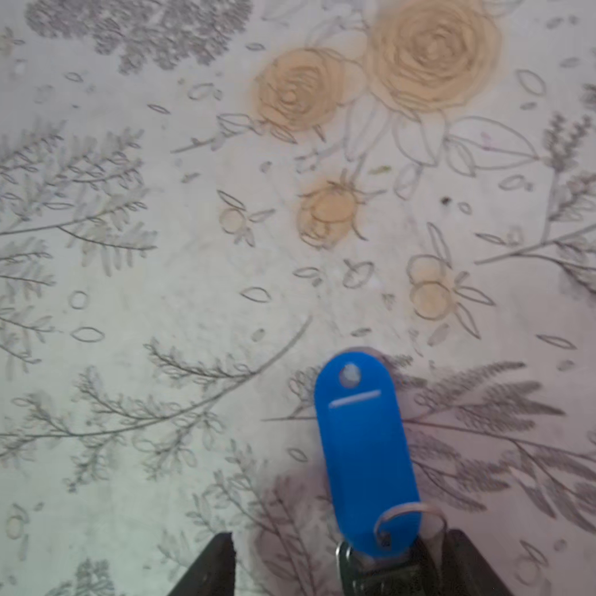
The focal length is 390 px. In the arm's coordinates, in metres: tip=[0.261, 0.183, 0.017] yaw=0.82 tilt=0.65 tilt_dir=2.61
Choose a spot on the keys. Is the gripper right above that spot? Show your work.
Keys: at (383, 587)
Going straight down, the gripper lands at: (338, 544)
Offset right in the image: about 0.012 m
Offset up in the image: about -0.010 m
Image right, in the arm's axes = (cos(yaw), sin(yaw)) = (cos(0.82), sin(0.82)) = (0.682, 0.731)
Image up, in the arm's axes = (-sin(yaw), cos(yaw)) = (-0.731, 0.682)
Move = offset right * image right + offset up * image up = 0.012 * (0.682, 0.731) + (-0.010) * (-0.731, 0.682) = (0.015, 0.002) m
New position = tip + move = (0.261, 0.183) + (0.015, 0.002) = (0.276, 0.185) m
Length of the move = sqrt(0.015^2 + 0.002^2) = 0.015 m
Lined up (within 0.02 m)? 0.015 < 0.02, so yes
